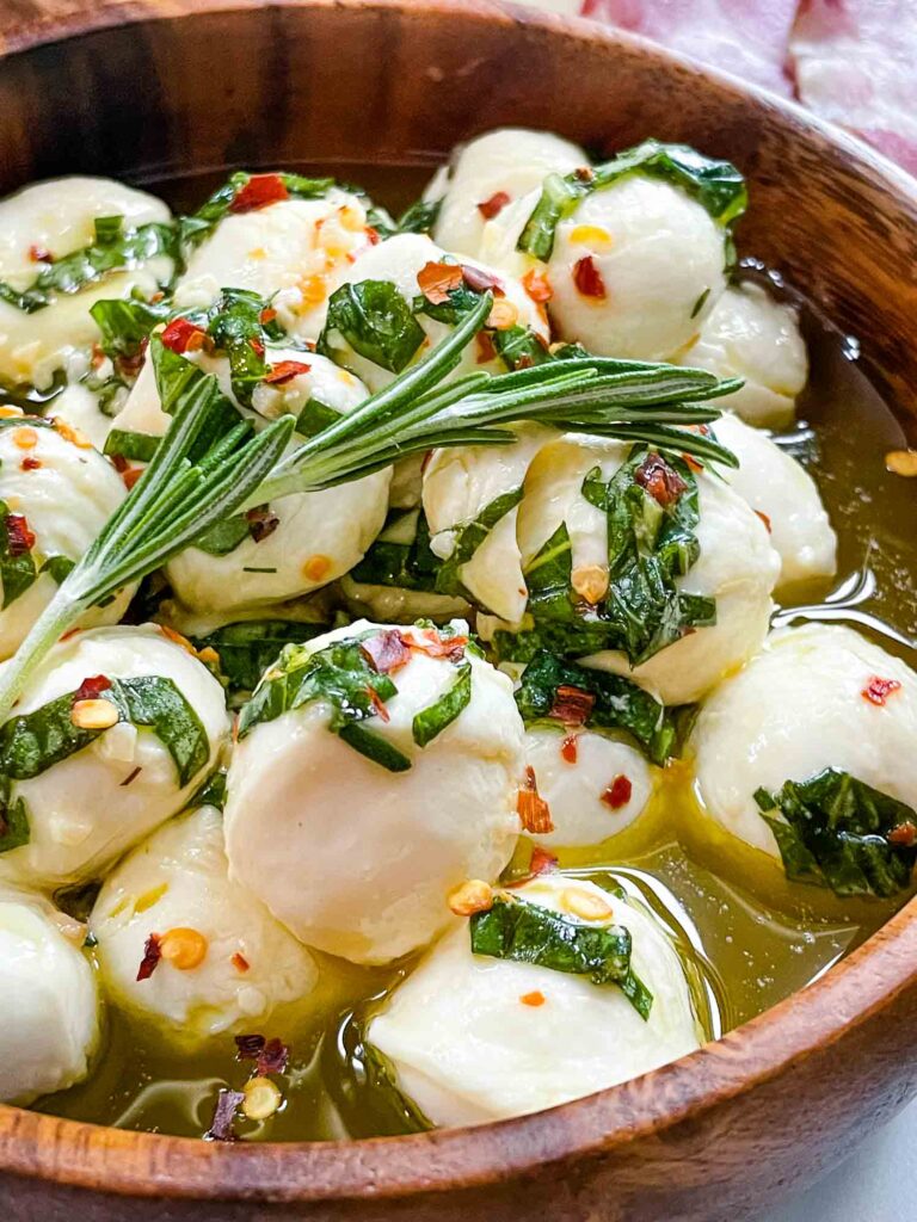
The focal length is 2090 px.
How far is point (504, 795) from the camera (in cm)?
18.0
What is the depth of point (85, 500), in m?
0.193
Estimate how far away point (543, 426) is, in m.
0.194
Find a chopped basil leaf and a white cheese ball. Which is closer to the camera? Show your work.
Chopped basil leaf: at (638, 160), depth ≈ 21.3 cm
White cheese ball: at (376, 816), depth ≈ 17.4 cm
Comparison: 17.4 < 21.3
Closer to the camera: white cheese ball
